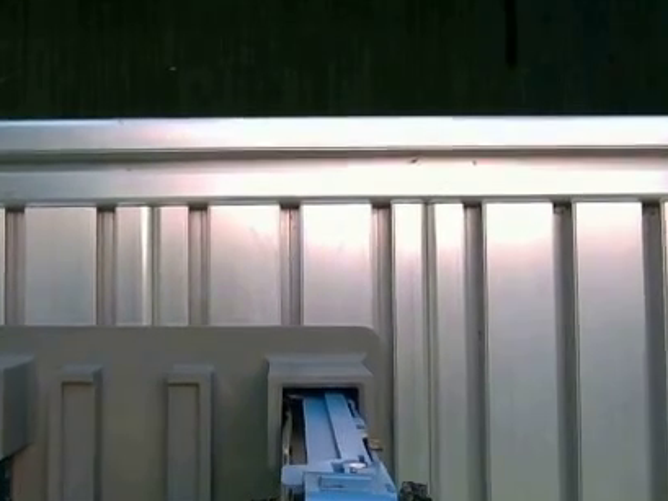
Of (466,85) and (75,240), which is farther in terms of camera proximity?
(466,85)

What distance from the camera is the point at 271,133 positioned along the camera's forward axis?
279 mm

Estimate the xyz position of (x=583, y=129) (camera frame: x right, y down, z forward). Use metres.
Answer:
(0.109, -0.053, 0.290)

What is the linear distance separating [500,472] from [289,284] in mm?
122

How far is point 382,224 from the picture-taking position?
28.5 cm

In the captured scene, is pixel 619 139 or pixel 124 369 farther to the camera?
pixel 619 139

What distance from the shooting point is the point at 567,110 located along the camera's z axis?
1115 mm

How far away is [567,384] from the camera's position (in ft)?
0.94

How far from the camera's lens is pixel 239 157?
279 millimetres

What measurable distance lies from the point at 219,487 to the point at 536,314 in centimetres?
15.4

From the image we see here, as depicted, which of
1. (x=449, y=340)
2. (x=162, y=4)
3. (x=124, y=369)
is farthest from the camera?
(x=162, y=4)

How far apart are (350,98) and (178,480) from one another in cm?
90.0

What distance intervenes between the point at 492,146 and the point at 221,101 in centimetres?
84.5

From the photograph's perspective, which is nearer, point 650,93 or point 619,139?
point 619,139

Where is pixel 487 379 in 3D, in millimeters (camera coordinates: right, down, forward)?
(66, 56, 283)

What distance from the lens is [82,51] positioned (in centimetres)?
105.2

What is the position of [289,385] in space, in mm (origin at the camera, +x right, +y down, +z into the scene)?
(-16, 50, 236)

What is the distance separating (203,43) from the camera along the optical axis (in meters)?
1.07

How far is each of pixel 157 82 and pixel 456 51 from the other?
0.50 metres

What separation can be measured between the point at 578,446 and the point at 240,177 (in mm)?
187

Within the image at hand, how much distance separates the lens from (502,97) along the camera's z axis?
110.4 cm

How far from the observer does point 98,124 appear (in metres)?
0.27

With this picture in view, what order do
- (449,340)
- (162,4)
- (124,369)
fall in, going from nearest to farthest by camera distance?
(124,369) → (449,340) → (162,4)
